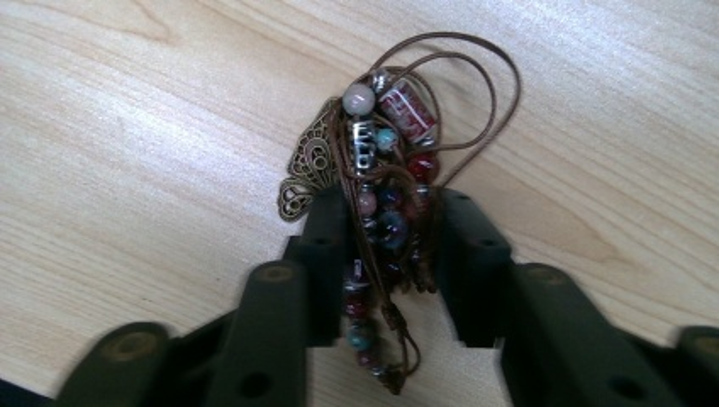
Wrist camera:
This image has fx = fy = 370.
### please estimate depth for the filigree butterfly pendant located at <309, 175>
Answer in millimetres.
104 millimetres

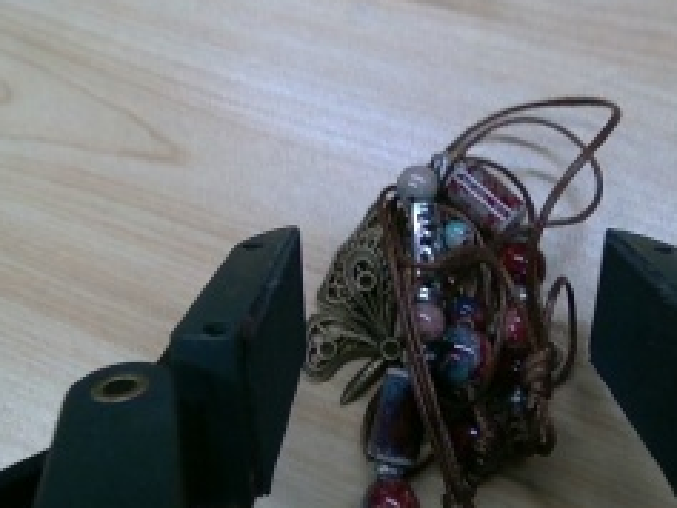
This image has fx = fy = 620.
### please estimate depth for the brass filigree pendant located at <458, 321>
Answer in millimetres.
106 millimetres

